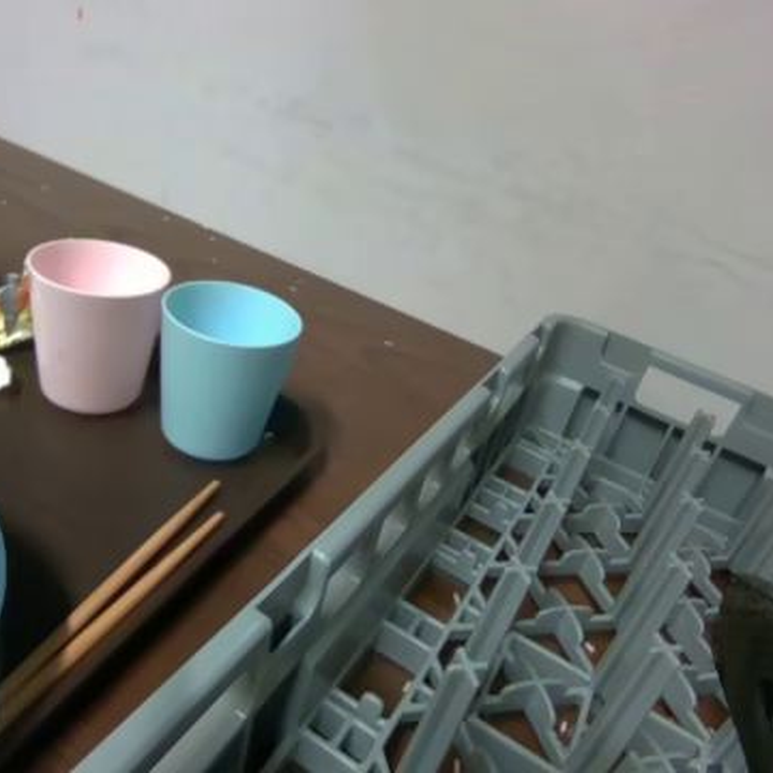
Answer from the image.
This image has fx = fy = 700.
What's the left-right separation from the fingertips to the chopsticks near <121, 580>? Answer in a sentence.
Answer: The lateral move that lines the hand up with the chopsticks near <121, 580> is 10.5 cm left.
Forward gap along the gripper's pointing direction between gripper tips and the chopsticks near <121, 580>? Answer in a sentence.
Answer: To be level with the chopsticks near <121, 580>, the gripper must still advance 16.6 cm.
